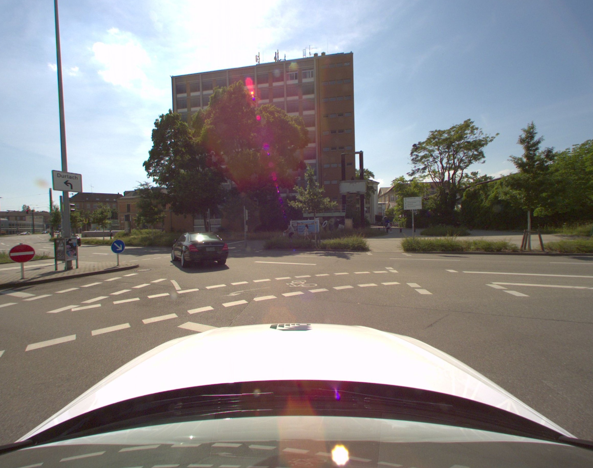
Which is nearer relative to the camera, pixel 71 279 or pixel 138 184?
pixel 71 279

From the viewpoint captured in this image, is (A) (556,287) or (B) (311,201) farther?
(B) (311,201)

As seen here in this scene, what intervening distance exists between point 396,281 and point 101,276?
977 centimetres

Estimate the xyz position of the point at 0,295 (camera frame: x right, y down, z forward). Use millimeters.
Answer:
(-7514, 1548, 6041)

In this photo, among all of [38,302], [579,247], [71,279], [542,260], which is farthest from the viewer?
[579,247]

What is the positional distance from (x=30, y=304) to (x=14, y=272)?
6925 mm

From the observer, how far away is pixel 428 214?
44.3 metres

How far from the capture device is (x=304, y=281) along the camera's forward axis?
7.35 metres

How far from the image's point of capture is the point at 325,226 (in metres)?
28.4

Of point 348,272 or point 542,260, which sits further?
point 542,260

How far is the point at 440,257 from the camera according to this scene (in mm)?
12817

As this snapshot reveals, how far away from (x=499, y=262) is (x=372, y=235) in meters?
15.8

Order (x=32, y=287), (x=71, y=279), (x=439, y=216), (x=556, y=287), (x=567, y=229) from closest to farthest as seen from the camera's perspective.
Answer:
(x=556, y=287) < (x=32, y=287) < (x=71, y=279) < (x=567, y=229) < (x=439, y=216)

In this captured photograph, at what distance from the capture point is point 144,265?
1110cm

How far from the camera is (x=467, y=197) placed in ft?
116

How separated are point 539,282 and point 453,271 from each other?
6.99ft

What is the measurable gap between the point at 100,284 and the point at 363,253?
12.6m

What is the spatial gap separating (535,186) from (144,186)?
31204 millimetres

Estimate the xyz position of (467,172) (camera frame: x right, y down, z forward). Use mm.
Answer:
(28238, -10072, 42327)

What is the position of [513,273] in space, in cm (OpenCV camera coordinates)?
(697, 124, 832)

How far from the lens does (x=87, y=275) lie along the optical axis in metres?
8.71

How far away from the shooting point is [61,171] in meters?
9.33

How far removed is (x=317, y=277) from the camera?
793 centimetres
